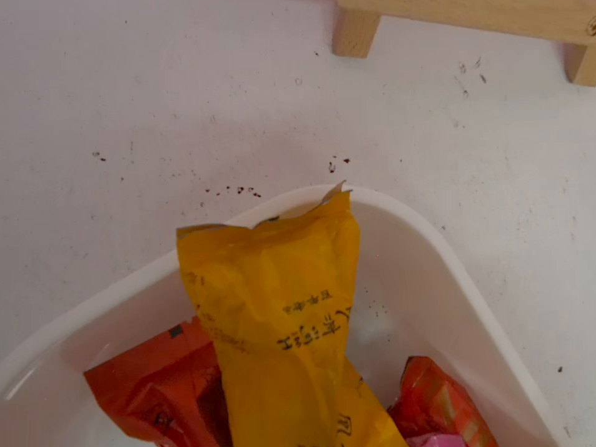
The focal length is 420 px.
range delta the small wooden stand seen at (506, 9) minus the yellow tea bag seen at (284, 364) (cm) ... 7
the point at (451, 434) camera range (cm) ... 15
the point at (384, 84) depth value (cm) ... 24
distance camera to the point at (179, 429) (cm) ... 15
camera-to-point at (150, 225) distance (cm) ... 20
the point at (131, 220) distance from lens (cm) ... 20
